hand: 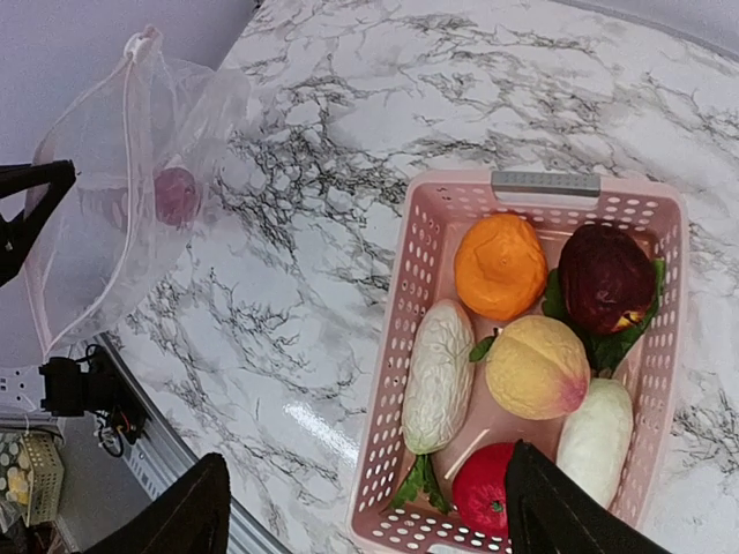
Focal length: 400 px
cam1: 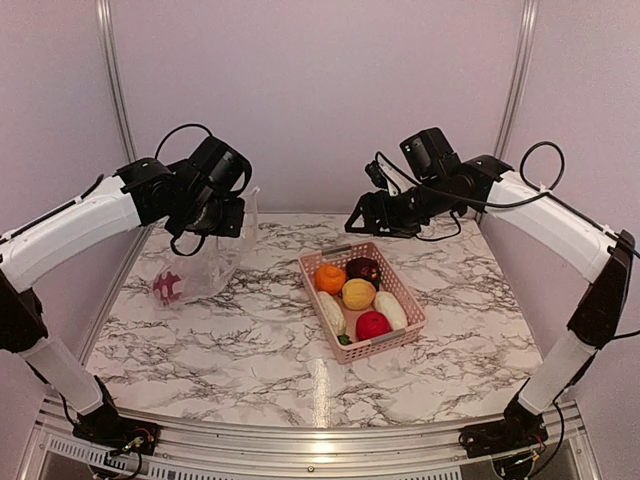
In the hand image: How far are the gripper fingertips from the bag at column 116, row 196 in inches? 9.7 in.
